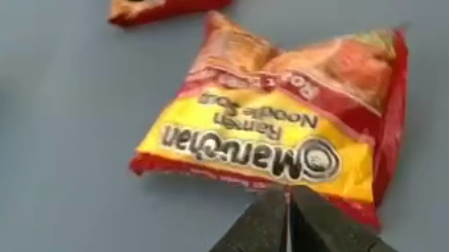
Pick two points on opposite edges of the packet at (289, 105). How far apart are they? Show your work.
Actual size ~ 11.8 cm
Endpoints: (184, 82), (400, 131)
Size in the image = sqrt((400 - 184)**2 + (131 - 82)**2) = 221 px
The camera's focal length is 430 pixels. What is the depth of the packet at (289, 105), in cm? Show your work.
Depth = focal length * actual size / size in the image = 430 * 11.8 / 221 = 23.0 cm
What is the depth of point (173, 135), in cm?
22.6
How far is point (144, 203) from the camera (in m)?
0.245
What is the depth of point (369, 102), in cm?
21.9
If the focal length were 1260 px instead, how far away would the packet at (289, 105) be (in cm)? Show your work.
Depth = focal length * actual size / size in the image = 1260 * 11.8 / 221 = 67.3 cm
